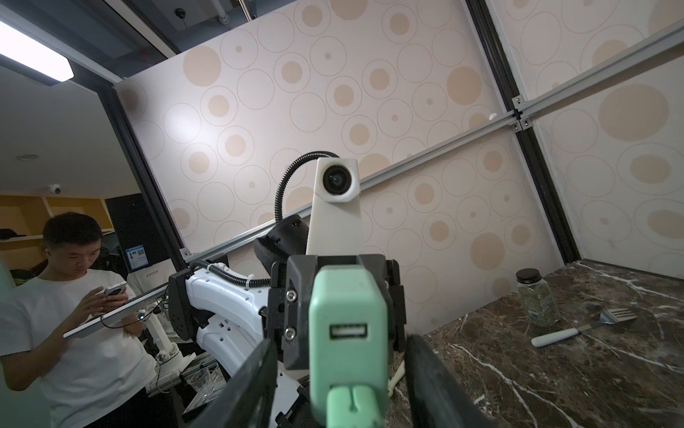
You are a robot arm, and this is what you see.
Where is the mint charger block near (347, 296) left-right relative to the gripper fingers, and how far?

3 millimeters right

